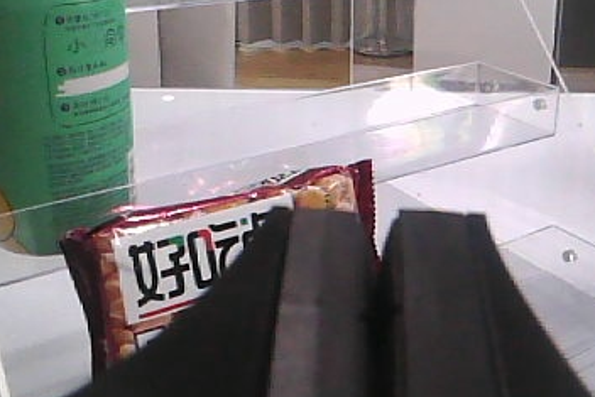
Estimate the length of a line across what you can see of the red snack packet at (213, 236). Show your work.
Real size: about 14.4 cm
Opposite edges: (81, 303), (365, 160)
Size in pixels = sqrt((365 - 81)^2 + (303 - 160)^2) = 318 px
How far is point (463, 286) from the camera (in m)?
0.094
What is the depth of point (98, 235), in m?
0.328
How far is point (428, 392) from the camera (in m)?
0.075
